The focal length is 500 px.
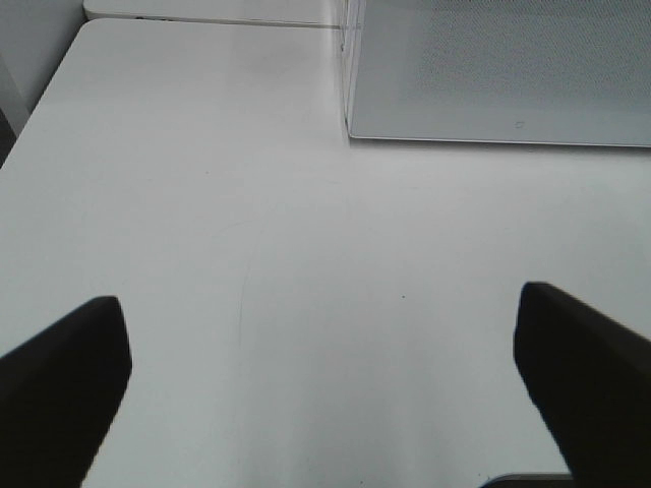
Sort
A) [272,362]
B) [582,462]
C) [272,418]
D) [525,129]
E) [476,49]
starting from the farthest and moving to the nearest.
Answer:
[525,129] → [476,49] → [272,362] → [272,418] → [582,462]

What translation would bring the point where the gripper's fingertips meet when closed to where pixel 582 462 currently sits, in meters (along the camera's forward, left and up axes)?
(-0.022, -0.050, -0.015)

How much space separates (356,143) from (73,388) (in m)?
0.471

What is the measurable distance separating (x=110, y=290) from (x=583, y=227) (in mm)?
429

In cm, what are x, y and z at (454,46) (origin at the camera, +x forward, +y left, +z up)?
(45.3, -11.7, 15.8)

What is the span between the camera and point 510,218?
1.590 ft

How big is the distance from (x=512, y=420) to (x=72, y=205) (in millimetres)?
413

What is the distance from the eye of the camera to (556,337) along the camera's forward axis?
104 mm

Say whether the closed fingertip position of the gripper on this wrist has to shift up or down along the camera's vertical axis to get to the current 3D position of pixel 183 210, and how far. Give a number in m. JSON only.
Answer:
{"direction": "up", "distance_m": 0.042}

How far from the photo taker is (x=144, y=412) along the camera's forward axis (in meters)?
0.349

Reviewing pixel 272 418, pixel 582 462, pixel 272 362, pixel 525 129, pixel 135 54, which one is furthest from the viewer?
pixel 135 54

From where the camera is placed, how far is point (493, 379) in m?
0.379

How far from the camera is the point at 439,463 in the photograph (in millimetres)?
338

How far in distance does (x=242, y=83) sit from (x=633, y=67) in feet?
1.347

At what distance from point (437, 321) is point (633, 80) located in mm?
306

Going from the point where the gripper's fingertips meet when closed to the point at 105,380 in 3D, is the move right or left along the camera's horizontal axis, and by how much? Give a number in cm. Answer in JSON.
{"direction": "left", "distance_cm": 4.7}

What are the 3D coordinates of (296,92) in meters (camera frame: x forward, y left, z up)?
(0.603, 0.032, 0.156)

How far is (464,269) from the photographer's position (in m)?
0.442

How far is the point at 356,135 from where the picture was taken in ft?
1.734

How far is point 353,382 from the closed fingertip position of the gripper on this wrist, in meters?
0.265

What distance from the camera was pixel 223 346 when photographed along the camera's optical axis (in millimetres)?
384

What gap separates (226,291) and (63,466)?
1.065 ft

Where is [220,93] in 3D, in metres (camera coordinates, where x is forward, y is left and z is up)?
(0.594, 0.122, 0.152)

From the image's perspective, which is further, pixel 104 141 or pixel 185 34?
pixel 185 34

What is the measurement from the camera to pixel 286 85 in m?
0.610

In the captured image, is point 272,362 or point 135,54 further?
point 135,54

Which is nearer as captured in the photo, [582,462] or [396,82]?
[582,462]
